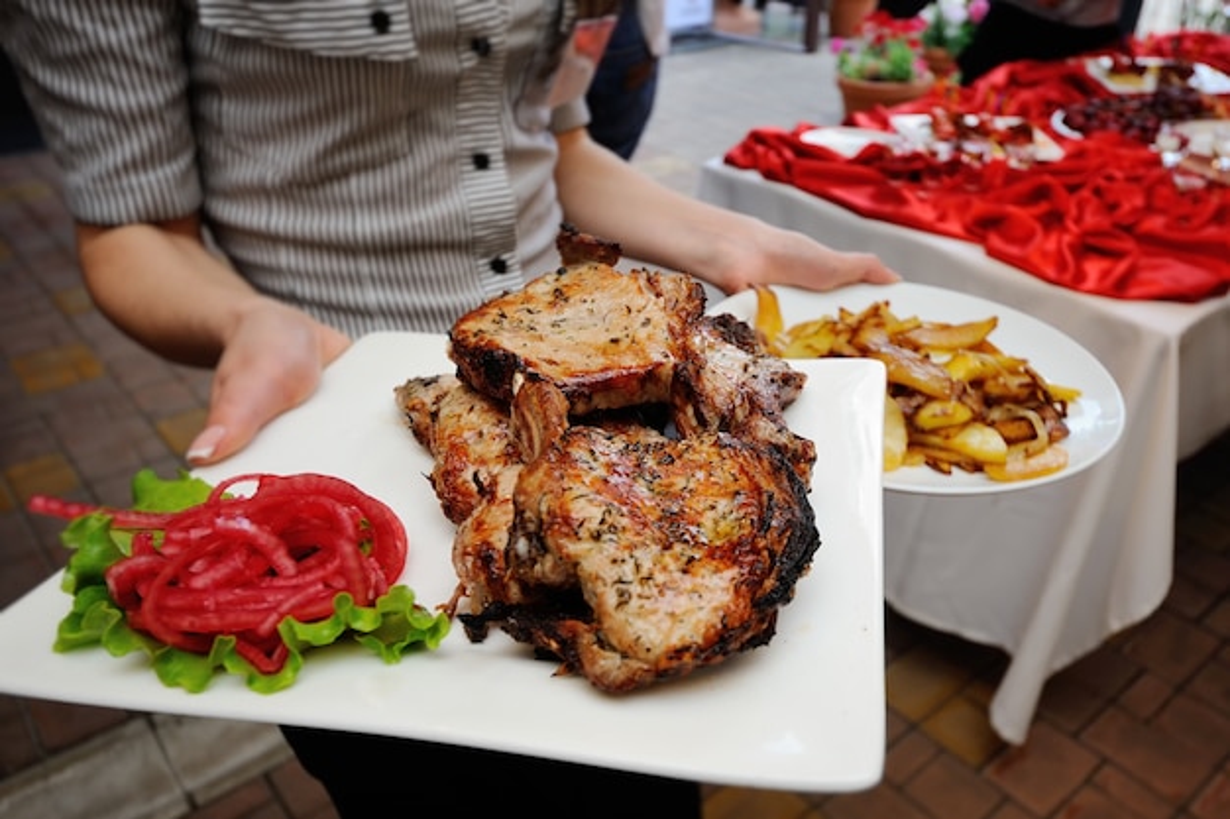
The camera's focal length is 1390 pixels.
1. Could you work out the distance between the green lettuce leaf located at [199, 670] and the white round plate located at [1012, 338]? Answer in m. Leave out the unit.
0.520
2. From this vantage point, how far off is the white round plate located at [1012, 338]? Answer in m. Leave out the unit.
0.835
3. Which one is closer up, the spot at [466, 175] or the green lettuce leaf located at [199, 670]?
green lettuce leaf located at [199, 670]
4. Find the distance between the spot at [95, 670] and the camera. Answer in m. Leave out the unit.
0.539
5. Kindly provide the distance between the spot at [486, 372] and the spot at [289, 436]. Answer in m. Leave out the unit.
0.100
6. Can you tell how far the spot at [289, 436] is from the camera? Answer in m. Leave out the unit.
0.648
